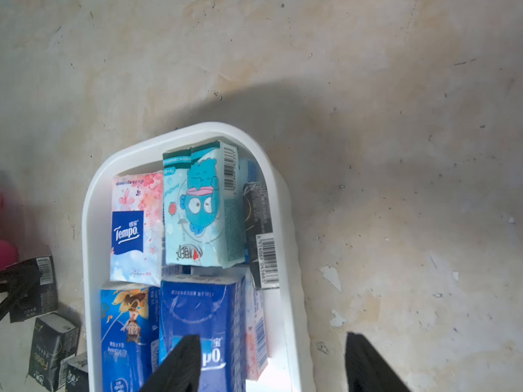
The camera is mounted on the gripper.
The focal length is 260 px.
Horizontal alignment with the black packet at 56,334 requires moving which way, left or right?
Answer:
left
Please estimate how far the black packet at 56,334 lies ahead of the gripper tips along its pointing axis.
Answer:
about 12.0 cm
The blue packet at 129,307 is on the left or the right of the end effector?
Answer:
left
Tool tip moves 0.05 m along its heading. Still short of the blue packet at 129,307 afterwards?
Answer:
yes
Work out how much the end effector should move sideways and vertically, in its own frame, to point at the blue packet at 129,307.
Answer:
left: 9.2 cm; down: 5.0 cm
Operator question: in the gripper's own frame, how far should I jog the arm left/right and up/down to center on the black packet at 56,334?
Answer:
left: 21.8 cm; down: 14.8 cm
